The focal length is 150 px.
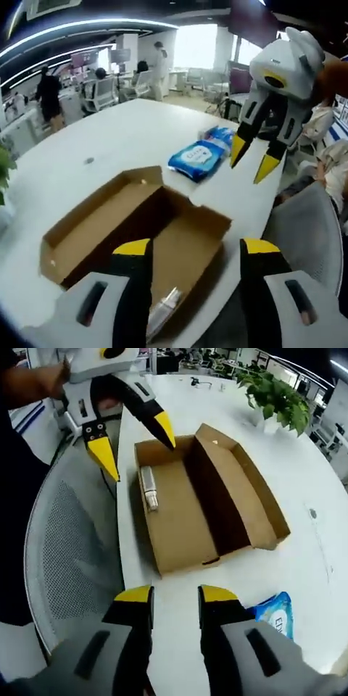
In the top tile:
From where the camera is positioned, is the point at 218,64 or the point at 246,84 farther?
the point at 218,64

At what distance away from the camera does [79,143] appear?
642mm

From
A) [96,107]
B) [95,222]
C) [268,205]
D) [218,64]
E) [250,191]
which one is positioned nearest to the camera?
[95,222]

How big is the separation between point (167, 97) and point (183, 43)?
6.798 ft

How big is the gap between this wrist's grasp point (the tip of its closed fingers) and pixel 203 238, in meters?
0.20

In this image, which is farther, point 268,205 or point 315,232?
point 268,205

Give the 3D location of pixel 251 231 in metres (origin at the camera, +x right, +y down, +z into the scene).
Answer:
(0.179, 0.138, 0.308)

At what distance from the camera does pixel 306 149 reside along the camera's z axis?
4.043 ft

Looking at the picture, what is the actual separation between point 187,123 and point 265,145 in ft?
1.30

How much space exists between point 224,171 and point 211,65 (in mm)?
4716

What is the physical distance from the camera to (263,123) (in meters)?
0.19

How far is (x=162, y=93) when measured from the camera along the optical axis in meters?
3.65

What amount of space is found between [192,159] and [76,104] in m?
3.03

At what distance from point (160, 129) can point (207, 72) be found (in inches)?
162.73

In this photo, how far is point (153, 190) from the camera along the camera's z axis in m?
0.30

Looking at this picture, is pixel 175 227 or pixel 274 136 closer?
pixel 274 136

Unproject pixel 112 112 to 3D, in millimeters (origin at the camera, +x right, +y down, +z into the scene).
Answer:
(-447, -424, 950)

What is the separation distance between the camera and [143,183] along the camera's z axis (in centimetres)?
37.0

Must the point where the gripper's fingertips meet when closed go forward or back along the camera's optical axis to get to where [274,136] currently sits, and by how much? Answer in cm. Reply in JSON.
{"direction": "forward", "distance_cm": 3.6}

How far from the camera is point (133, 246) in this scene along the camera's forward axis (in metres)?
0.09

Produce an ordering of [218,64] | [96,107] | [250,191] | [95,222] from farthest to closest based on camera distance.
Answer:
1. [218,64]
2. [96,107]
3. [250,191]
4. [95,222]

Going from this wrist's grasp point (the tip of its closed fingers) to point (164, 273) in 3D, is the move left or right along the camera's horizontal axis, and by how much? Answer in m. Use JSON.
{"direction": "left", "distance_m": 0.042}

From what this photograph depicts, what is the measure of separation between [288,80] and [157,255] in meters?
0.34

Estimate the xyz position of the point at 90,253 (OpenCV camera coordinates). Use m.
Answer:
(-0.141, 0.127, 0.200)

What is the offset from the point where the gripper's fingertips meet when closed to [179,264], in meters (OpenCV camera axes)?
(-0.011, 0.127, 0.140)

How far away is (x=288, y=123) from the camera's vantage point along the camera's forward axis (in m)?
0.14

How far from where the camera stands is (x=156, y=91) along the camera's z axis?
335.0cm
